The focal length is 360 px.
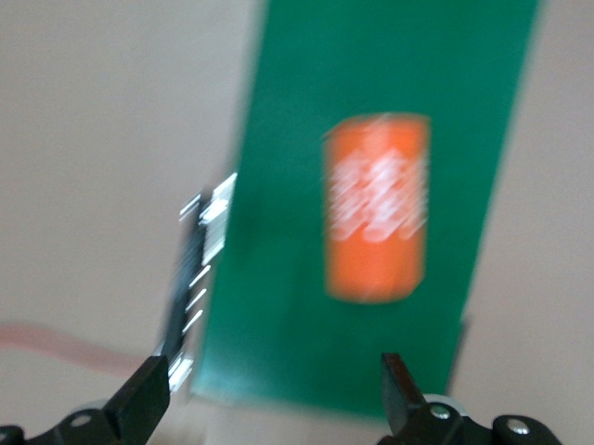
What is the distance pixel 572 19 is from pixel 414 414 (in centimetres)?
30.9

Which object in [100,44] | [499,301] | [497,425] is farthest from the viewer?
[499,301]

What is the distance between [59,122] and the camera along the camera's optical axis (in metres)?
0.264

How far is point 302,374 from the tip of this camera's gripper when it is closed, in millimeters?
58

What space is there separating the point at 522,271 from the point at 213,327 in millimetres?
239

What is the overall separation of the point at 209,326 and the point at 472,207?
166 millimetres

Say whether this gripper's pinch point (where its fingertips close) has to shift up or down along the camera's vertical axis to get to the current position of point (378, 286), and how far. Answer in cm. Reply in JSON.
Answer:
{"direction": "up", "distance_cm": 2.9}

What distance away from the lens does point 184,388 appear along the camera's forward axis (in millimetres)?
288

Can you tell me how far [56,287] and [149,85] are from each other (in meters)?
0.172

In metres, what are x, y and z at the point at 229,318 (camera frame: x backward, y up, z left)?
(-0.210, -0.054, 0.041)

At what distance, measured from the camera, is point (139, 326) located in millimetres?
281

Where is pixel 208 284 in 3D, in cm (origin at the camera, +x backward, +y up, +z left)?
(-20.7, -3.3, 5.3)

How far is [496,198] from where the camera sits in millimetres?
276

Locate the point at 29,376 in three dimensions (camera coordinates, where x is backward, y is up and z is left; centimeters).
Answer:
(-28.4, -12.0, 21.5)

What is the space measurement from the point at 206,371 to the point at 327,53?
0.639 ft

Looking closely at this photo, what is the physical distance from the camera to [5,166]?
26.7 centimetres

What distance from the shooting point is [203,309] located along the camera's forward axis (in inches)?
8.28

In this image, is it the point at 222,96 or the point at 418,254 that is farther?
the point at 222,96

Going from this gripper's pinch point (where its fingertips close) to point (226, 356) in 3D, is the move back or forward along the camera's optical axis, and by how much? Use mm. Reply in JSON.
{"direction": "forward", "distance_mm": 49}

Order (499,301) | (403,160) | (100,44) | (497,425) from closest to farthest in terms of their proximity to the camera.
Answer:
1. (497,425)
2. (403,160)
3. (100,44)
4. (499,301)

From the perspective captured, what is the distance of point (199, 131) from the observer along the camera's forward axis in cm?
26.7

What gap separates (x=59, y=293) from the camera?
0.278m

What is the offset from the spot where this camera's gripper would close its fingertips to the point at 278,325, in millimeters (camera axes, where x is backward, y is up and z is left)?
(-46, 4, 2)

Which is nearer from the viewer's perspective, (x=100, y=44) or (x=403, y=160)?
(x=403, y=160)

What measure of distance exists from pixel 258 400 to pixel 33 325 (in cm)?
19.6

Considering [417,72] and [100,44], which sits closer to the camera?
[417,72]

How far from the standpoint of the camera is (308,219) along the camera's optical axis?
203 mm
